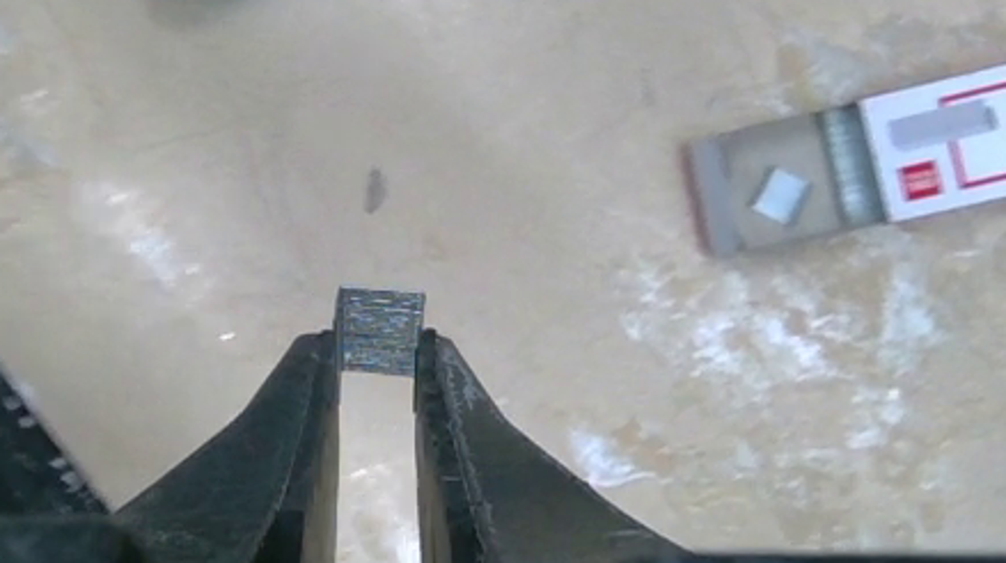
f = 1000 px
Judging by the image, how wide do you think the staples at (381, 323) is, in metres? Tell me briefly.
0.012 m, roughly.
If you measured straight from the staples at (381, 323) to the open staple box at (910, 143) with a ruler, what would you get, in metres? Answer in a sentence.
I get 0.204 m.
